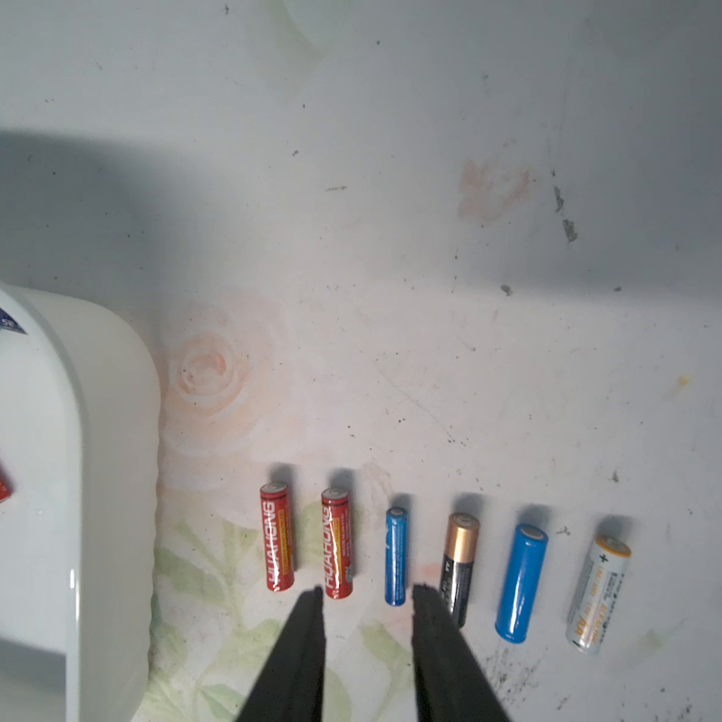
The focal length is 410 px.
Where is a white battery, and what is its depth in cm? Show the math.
Pixel: (607, 560)
Endpoints: (580, 648), (614, 538)
Span in the image = √((614 − 580)² + (648 − 538)²) = 115 px
True span ≈ 5.0 cm
Distance = focal length × true span ÷ span in the image = 410 × 5.0 ÷ 115 = 17.8 cm
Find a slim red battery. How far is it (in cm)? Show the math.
Pixel: (334, 497)
Endpoints: (335, 487), (339, 598)
Span in the image = √((339 − 335)² + (598 − 487)²) = 111 px
True span ≈ 5.0 cm
Distance = focal length × true span ÷ span in the image = 410 × 5.0 ÷ 111 = 18.5 cm
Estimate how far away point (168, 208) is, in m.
0.19
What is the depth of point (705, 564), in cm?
18.0
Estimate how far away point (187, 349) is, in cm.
19.8
